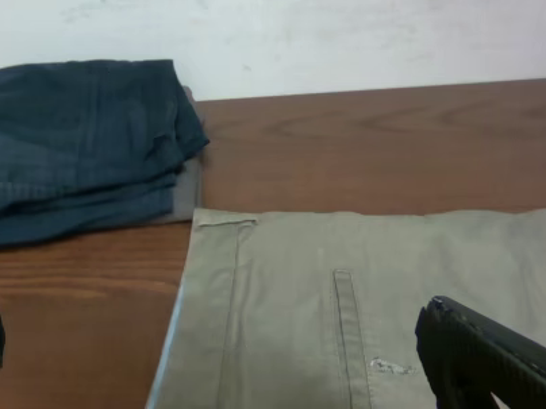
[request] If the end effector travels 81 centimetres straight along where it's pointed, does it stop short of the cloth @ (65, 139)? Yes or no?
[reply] no
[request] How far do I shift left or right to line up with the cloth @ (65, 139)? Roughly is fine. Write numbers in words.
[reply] fourteen centimetres to the left
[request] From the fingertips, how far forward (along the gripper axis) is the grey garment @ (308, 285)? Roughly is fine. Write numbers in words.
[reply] eighteen centimetres
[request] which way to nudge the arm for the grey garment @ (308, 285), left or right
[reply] right
